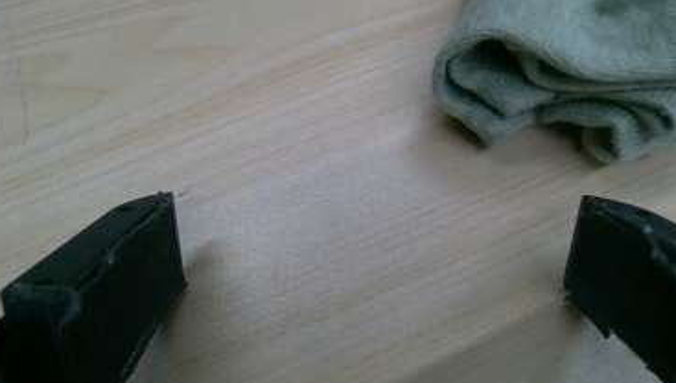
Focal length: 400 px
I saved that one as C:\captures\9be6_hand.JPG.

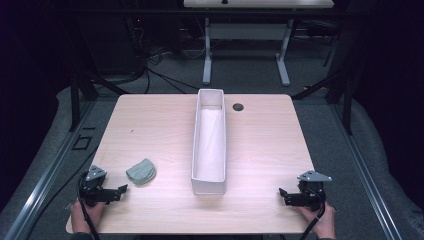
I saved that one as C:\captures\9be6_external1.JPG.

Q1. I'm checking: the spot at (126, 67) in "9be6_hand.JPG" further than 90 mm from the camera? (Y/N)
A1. Y

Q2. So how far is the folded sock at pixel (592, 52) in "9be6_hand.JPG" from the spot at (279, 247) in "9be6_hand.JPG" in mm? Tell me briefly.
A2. About 87 mm, straight-line.

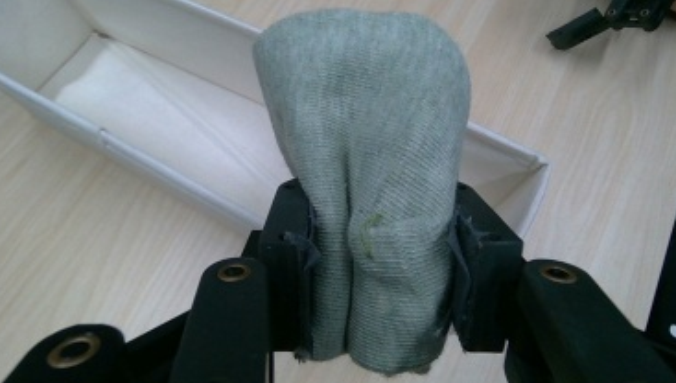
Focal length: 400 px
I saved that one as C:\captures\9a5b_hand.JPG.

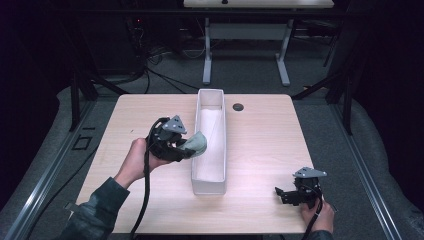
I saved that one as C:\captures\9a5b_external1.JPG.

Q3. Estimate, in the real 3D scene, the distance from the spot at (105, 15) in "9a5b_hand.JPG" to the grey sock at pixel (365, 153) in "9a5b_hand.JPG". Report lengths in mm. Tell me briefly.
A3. Looks like 359 mm.

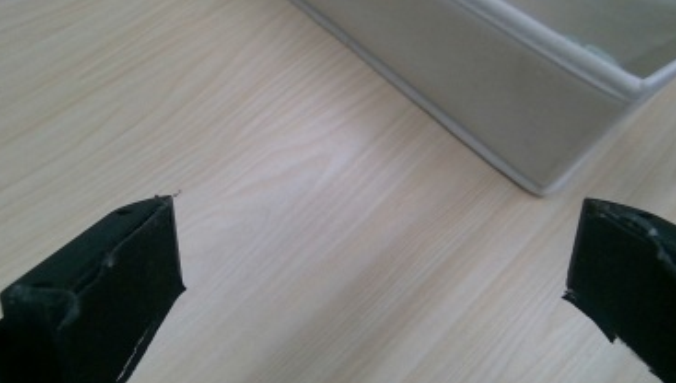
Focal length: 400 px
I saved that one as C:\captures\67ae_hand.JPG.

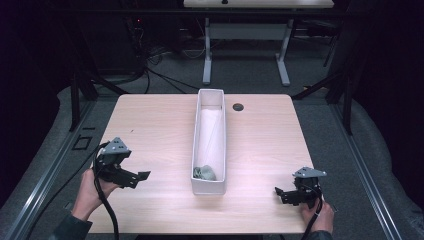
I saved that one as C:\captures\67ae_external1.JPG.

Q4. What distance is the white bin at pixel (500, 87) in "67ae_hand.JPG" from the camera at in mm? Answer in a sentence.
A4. The depth is 226 mm.

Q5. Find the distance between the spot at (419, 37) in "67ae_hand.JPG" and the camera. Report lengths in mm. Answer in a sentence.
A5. I'd say 251 mm.

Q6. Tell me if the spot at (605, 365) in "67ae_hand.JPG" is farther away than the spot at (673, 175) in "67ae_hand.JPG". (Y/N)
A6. N

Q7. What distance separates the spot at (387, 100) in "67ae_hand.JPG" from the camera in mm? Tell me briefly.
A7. 300 mm, roughly.

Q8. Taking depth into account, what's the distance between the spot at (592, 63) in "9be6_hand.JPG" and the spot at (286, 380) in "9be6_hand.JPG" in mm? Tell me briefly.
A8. About 99 mm.

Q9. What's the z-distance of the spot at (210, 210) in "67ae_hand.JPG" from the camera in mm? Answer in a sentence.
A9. It's roughly 260 mm from the lens.

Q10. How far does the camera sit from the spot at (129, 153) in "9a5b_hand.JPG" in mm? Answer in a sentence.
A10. It's about 224 mm away.

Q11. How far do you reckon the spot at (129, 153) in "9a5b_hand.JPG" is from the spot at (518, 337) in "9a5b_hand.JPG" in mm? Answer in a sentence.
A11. I get 218 mm.

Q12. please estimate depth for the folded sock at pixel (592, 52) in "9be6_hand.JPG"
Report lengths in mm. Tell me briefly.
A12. 91 mm or so.

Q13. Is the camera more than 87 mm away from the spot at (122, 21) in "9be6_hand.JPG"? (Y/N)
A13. Y

